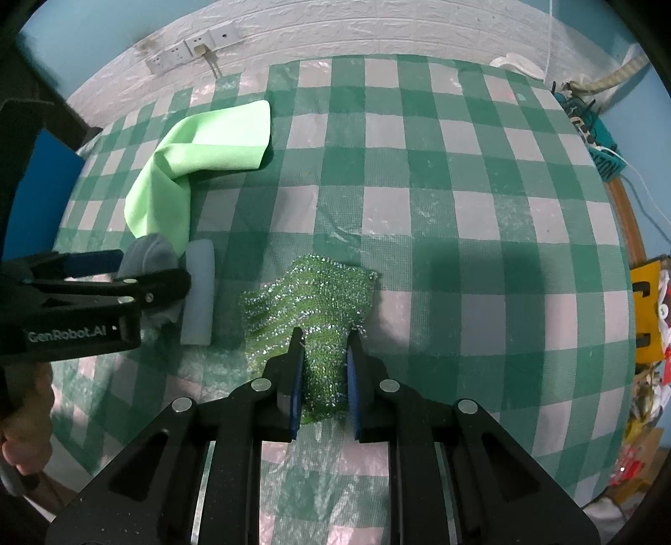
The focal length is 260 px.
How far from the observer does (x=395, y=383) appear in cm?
7.7

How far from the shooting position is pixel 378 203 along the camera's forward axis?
0.517 feet

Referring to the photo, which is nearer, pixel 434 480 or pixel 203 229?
pixel 434 480

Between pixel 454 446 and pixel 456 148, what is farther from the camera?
pixel 456 148

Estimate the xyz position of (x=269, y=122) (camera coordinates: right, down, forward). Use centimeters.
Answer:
(-4.5, -12.3, 18.5)

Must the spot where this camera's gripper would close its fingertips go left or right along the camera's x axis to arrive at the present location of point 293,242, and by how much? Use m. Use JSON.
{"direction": "left", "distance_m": 0.020}

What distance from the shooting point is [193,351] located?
0.473 ft

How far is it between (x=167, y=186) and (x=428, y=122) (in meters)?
0.21

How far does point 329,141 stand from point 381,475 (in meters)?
0.22

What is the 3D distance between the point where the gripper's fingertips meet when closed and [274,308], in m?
0.03

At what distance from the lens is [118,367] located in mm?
145

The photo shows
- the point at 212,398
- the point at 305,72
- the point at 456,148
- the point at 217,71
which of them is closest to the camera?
the point at 212,398

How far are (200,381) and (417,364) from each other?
0.13 m

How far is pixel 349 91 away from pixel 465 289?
0.591 feet

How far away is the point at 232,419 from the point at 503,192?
0.20 meters

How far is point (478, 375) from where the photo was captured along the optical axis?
0.382ft

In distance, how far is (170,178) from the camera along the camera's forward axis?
161 mm

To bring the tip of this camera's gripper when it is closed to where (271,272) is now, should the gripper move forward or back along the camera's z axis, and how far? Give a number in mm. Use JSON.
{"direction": "forward", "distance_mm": 27}

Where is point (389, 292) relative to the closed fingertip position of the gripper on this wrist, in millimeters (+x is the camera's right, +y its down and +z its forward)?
(35, -25, 12)

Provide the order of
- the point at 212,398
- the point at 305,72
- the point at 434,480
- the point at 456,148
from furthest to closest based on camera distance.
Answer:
the point at 305,72
the point at 456,148
the point at 212,398
the point at 434,480

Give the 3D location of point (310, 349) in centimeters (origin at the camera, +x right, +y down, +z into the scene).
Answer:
(-0.6, 3.3, 10.8)

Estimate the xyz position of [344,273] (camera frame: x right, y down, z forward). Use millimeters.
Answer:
(11, 1, 138)

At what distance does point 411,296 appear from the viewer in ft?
0.45

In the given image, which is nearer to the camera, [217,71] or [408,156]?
[408,156]

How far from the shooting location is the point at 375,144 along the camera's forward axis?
0.17m

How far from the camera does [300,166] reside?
0.572 ft
